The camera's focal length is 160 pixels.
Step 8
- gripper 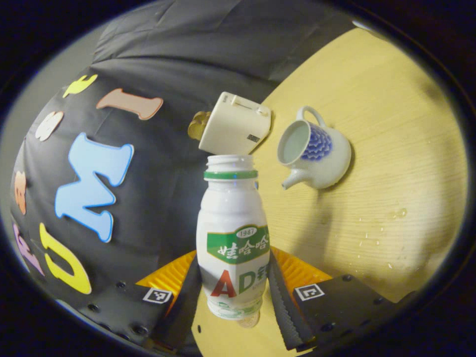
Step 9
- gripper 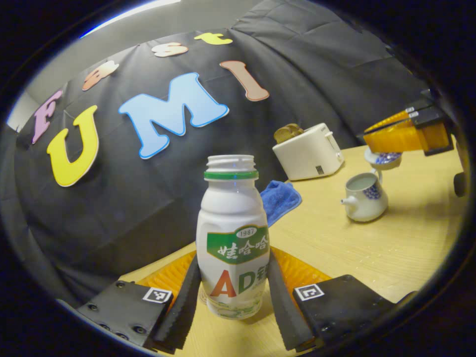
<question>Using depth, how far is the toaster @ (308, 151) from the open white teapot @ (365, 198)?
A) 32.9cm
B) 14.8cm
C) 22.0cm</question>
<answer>A</answer>
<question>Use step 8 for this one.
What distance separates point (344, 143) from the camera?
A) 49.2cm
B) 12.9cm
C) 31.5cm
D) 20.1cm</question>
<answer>B</answer>
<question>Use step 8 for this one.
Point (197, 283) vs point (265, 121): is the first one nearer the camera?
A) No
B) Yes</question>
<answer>B</answer>
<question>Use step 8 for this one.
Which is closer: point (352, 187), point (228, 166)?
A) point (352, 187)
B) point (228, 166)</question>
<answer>B</answer>
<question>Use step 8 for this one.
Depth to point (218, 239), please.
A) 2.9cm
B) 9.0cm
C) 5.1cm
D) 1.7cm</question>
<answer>B</answer>
